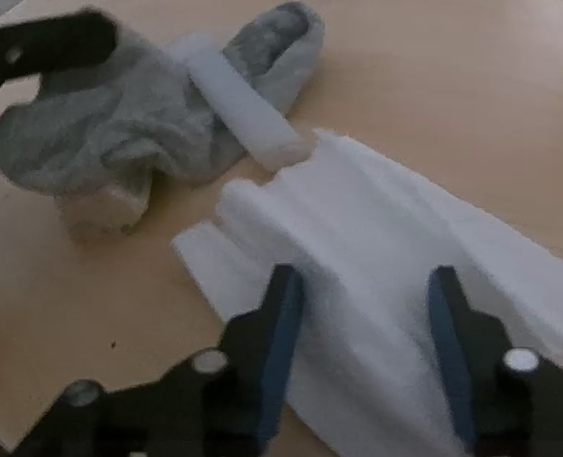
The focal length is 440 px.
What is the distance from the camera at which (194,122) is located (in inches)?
6.44

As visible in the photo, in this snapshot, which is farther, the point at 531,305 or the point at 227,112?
the point at 227,112

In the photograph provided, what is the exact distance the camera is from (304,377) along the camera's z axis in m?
0.119

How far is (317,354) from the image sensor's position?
4.72 inches

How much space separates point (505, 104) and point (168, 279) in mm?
161

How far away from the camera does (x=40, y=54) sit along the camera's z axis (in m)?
0.117

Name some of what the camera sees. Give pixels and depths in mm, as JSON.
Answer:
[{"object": "folded white sheet", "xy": [399, 242], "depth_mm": 135}, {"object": "white foam strip", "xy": [247, 106], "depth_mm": 172}]

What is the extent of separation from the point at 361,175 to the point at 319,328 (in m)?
0.059

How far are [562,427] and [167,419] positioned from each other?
0.066 meters

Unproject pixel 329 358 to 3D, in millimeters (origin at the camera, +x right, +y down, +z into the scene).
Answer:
(12, 36, 117)

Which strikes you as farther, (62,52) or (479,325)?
(62,52)

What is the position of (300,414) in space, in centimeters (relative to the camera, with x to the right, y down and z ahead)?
(0.3, 5.1, 11.4)

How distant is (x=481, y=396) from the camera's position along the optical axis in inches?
2.84

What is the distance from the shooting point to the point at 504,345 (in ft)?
0.273

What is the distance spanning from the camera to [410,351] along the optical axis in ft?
0.364

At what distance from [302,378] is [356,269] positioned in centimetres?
3.7

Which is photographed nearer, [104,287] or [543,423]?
[543,423]

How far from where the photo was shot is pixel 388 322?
11.8 centimetres
